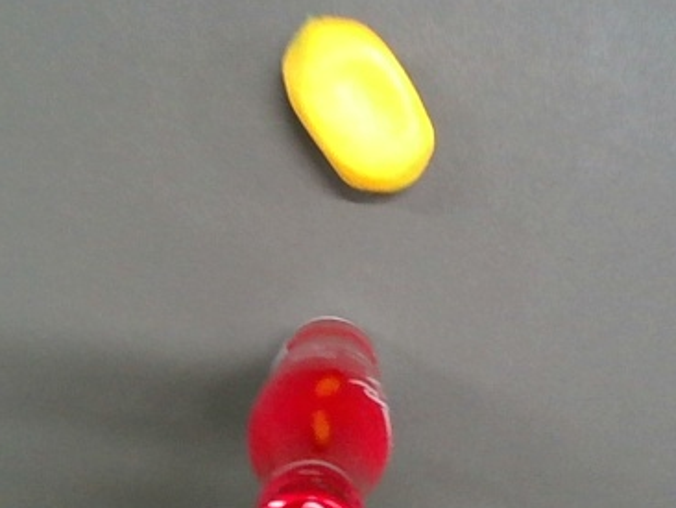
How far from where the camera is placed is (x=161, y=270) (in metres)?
0.342

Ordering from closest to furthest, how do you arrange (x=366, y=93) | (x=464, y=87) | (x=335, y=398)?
(x=335, y=398) < (x=366, y=93) < (x=464, y=87)

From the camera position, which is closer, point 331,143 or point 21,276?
point 331,143

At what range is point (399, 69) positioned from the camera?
30.4 cm

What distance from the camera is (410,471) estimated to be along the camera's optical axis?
1.160 ft

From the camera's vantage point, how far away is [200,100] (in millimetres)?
336

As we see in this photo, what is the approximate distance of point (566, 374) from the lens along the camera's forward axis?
35.1 cm

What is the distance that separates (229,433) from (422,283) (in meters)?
0.120

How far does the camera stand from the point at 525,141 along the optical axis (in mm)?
341

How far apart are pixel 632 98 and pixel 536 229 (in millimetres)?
77

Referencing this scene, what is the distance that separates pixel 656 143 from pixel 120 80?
10.03 inches

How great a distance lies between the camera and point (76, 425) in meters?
0.347

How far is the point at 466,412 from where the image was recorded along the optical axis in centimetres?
35.1

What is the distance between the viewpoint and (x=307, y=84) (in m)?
0.302

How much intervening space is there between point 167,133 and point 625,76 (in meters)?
0.218

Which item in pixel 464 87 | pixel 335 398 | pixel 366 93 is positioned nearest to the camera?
pixel 335 398

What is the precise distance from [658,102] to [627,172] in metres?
0.036

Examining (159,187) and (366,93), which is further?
(159,187)

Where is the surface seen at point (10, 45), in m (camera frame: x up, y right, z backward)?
(0.094, -0.148, -0.332)

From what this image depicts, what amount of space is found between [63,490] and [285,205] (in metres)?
0.180

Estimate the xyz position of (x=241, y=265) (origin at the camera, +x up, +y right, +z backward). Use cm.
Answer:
(-0.6, -4.6, -34.3)

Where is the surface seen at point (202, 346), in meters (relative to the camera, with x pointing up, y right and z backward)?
(-0.045, -0.066, -0.345)
